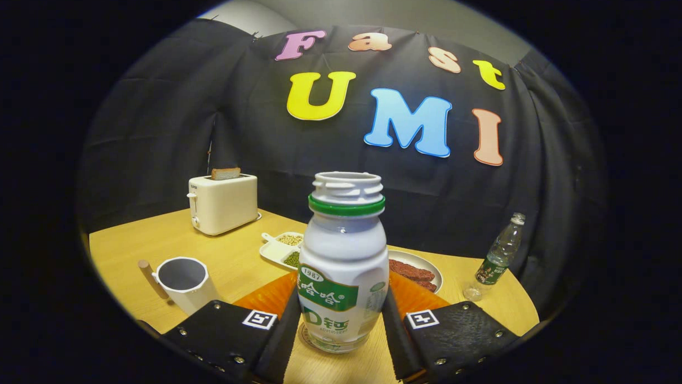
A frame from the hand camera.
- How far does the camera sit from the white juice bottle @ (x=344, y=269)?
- I'd estimate 3.3 in.
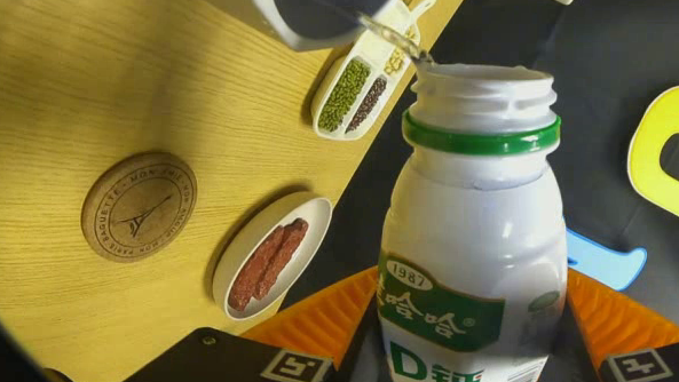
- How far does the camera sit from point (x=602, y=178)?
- I'd estimate 24.6 in.
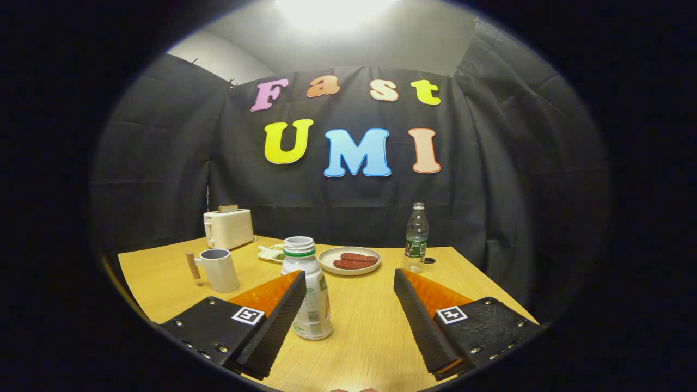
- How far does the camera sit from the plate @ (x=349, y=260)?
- I'd estimate 22.3 in.
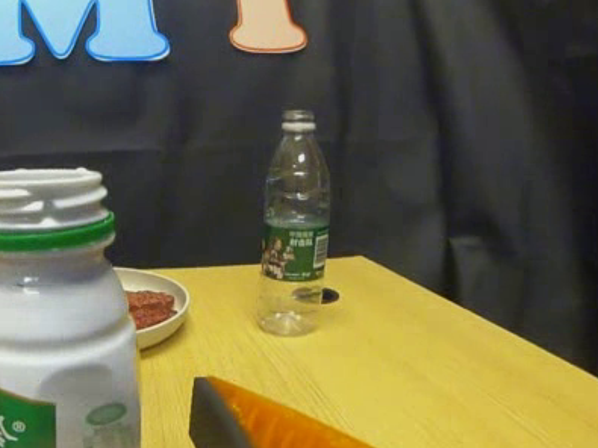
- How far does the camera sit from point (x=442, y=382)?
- I'd estimate 15.2 in.
